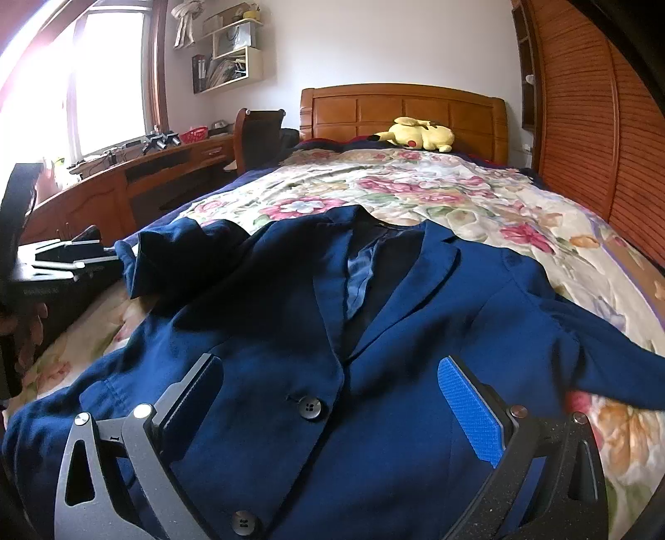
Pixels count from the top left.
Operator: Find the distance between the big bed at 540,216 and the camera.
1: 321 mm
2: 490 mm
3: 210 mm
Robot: 2: 490 mm
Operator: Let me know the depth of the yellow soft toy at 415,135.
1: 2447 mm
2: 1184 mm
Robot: 2: 1184 mm
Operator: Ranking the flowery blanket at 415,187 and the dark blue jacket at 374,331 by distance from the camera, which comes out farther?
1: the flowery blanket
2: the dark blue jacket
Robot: 1: the flowery blanket
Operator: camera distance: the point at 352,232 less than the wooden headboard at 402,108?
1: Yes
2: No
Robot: 1: Yes
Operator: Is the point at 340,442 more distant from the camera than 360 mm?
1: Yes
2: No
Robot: 2: No
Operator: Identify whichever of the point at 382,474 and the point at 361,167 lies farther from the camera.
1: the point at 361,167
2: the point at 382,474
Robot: 1: the point at 361,167
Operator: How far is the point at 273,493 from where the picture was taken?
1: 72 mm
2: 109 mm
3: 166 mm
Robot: 2: 109 mm
